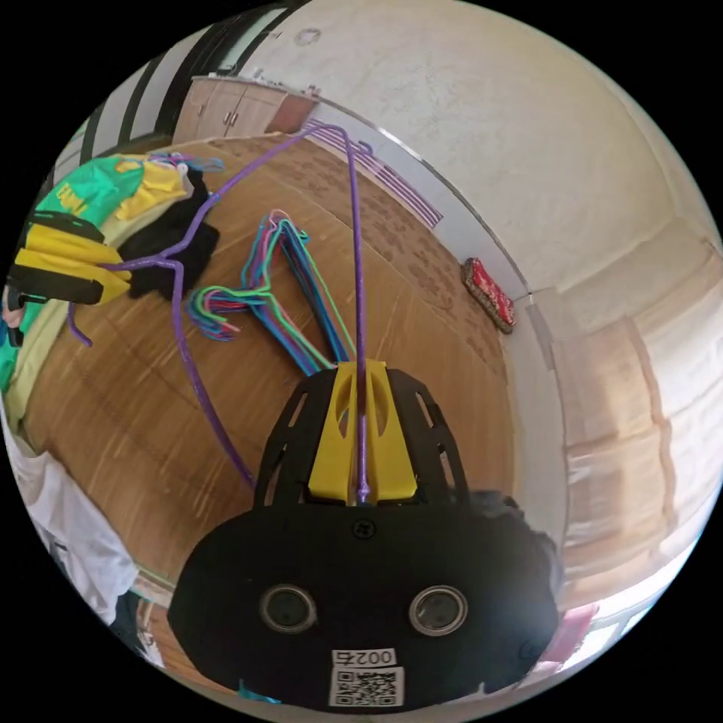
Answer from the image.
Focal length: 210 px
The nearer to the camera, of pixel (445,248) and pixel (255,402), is pixel (255,402).
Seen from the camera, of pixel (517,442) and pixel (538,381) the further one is pixel (538,381).
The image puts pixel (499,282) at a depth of 179.6 cm.
